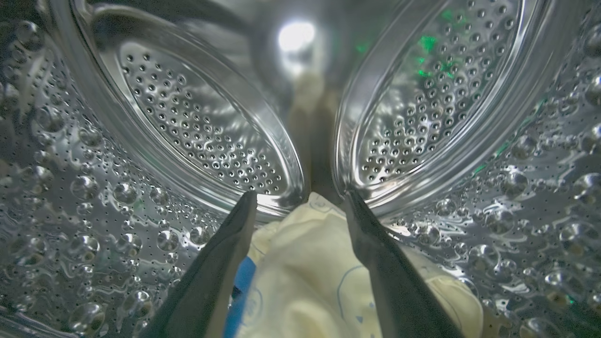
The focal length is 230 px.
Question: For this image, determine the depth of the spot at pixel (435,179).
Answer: Somewhere near 309 millimeters.

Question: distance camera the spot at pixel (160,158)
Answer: Maybe 285 millimeters.

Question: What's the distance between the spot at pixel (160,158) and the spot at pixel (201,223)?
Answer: Looks like 97 millimeters.

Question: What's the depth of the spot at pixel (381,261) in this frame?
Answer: The depth is 73 millimeters.

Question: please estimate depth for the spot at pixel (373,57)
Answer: 230 millimeters or so.

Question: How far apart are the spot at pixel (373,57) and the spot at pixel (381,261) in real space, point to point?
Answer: roughly 214 millimeters

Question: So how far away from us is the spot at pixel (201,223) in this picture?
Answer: The camera is 276 millimeters from the spot at pixel (201,223).

